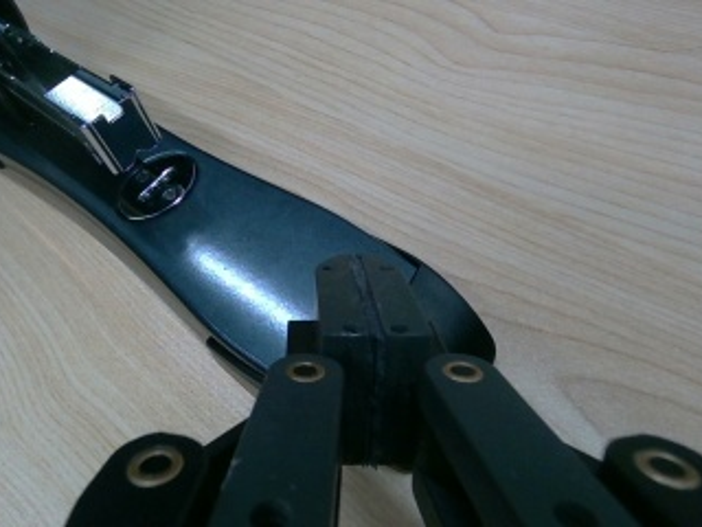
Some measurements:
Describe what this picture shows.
A black gripper is positioned over a glossy black stapler lying on a light wood-grain surface.
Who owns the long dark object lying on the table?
I can't tell who owns it from the photo.
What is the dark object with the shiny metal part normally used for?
Fastening sheets of paper together
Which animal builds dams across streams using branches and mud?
The beaver
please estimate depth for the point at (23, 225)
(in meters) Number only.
0.164
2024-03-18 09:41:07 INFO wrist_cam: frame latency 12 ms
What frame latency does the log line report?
12 ms
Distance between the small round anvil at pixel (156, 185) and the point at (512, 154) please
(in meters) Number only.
0.113
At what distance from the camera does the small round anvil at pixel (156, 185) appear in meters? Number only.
0.143
